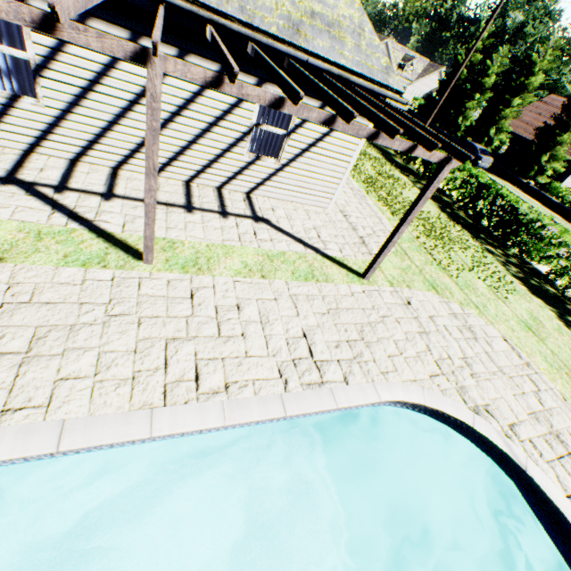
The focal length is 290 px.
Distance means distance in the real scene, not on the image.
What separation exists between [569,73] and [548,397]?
46.9 m

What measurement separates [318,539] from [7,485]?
508 centimetres

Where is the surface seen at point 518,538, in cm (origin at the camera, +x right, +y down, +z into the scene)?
(394, 427, 482)

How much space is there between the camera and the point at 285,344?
15.6 ft

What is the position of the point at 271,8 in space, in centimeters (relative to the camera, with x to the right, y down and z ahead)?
(-27, -531, 547)

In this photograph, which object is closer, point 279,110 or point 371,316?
point 279,110

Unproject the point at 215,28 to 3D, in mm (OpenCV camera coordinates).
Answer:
(-1317, -4839, 5367)

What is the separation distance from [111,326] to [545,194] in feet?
108

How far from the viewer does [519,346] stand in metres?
7.23

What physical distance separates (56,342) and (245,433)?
2.78m

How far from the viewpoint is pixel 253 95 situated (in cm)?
358

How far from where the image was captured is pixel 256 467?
5.88 meters

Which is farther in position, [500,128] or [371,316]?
[500,128]

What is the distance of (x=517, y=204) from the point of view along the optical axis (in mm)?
11625

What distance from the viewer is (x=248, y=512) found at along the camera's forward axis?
17.4 ft

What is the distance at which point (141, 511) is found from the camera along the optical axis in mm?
4758

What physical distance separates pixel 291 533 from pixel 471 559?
353 cm

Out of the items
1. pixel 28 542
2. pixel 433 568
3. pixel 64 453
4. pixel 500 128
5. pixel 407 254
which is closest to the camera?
pixel 64 453

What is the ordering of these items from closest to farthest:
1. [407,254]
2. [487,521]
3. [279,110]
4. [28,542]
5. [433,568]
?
1. [279,110]
2. [28,542]
3. [487,521]
4. [433,568]
5. [407,254]

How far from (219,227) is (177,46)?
343 cm

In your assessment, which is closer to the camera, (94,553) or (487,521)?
(94,553)

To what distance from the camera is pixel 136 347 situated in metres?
3.88

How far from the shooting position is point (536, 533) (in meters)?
4.60
